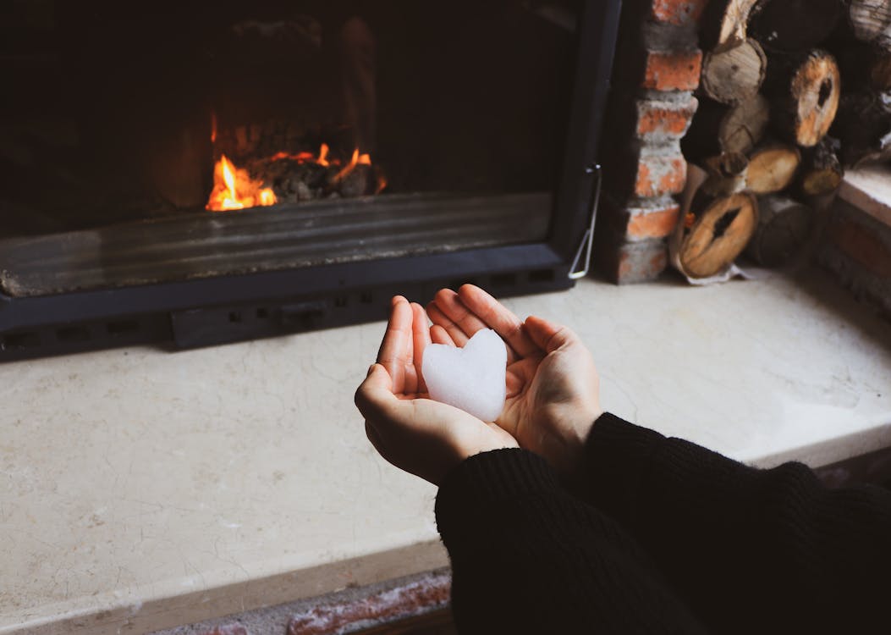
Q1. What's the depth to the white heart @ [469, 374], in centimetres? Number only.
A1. 99.8

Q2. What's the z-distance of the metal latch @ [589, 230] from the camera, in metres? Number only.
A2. 1.376

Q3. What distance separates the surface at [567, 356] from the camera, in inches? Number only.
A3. 39.3

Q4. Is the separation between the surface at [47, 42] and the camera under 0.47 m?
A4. nope

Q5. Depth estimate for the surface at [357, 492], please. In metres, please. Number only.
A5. 1.107

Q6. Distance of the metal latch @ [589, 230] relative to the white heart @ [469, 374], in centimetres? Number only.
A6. 43.4

